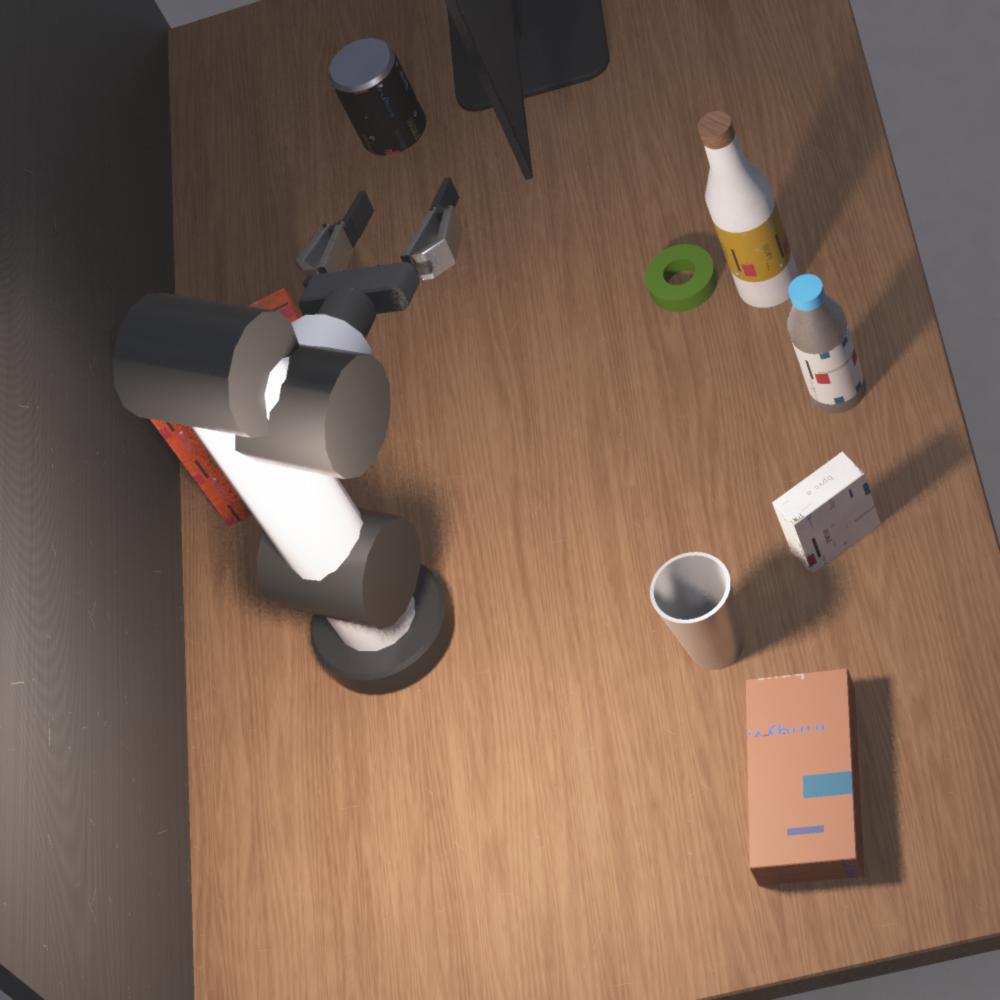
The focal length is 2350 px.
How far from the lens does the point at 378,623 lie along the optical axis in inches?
80.18

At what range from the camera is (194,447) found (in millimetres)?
2195

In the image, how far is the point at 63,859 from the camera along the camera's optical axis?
183.1 cm

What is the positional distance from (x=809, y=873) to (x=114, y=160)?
1049 millimetres

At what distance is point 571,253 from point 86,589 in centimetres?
63.0

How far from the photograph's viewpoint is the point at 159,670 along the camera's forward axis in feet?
7.05

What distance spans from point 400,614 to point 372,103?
0.63 m

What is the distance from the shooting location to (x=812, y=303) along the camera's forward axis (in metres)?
2.04

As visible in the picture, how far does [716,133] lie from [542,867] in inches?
25.89

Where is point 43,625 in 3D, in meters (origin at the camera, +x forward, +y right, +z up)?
(1.913, -0.372, -0.102)

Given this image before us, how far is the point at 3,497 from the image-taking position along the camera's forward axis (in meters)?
1.90

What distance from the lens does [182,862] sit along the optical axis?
6.819ft

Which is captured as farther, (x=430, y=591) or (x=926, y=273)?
(x=926, y=273)

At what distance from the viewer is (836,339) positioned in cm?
206.8

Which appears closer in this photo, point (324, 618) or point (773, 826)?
point (773, 826)

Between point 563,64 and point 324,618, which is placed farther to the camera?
point 563,64

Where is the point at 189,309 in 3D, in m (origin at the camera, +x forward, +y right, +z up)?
(1.808, -0.239, 0.147)
